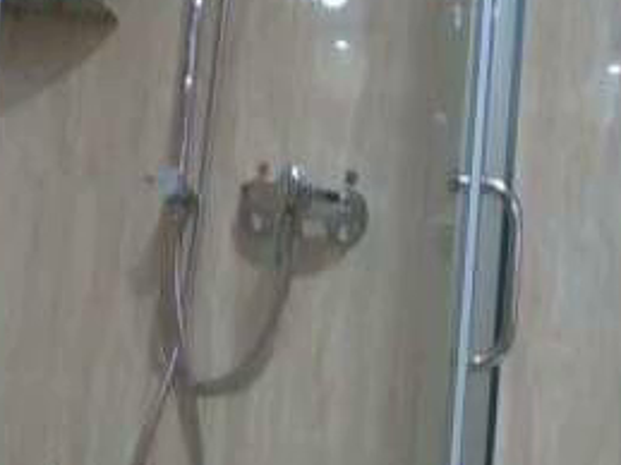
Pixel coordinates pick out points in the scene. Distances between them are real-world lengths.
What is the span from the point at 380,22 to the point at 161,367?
518 mm

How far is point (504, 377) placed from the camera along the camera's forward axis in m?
1.139

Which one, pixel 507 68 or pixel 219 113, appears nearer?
pixel 507 68

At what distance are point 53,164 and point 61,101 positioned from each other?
0.079 metres

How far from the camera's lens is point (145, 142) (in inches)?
47.78

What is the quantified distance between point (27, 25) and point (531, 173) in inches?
31.92

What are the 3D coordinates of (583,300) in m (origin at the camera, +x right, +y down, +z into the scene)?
(0.377, 0.073, 1.156)

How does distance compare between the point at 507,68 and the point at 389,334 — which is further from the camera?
the point at 389,334

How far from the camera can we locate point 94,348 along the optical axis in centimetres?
116.7

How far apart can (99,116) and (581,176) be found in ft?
2.393

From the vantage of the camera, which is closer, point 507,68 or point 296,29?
point 507,68

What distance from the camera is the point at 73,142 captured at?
1219mm

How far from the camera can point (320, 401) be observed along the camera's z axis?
1.139 m

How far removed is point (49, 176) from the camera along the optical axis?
1.212 meters

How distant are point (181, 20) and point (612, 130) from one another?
0.657m

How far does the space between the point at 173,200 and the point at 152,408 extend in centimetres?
23.7

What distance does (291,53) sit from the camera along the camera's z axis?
1.226 m

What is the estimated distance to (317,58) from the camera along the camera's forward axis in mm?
1223

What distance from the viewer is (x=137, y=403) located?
115.2 centimetres

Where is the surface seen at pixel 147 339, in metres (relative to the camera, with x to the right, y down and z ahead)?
(-0.251, 0.122, 1.165)

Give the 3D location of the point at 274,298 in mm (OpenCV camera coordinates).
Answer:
(-58, 74, 1167)
